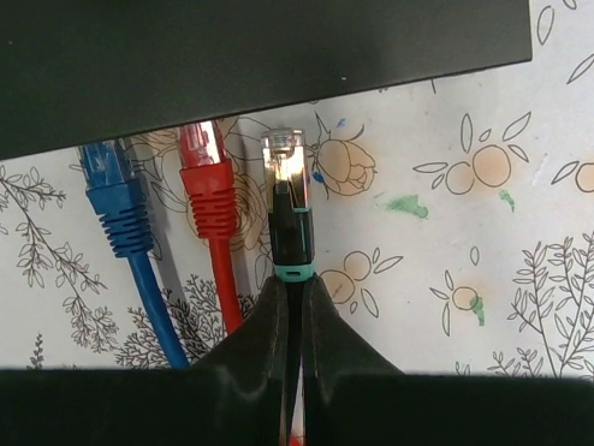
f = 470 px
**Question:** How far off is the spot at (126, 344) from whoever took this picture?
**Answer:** about 16.6 centimeters

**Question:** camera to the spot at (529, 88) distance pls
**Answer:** about 13.5 centimeters

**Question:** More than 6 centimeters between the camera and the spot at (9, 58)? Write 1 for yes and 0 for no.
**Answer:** 1

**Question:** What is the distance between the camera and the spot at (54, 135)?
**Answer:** about 12.3 centimeters

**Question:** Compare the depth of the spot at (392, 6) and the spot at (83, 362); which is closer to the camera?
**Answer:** the spot at (392, 6)

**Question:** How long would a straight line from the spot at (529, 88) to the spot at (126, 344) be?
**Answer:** about 15.4 centimeters

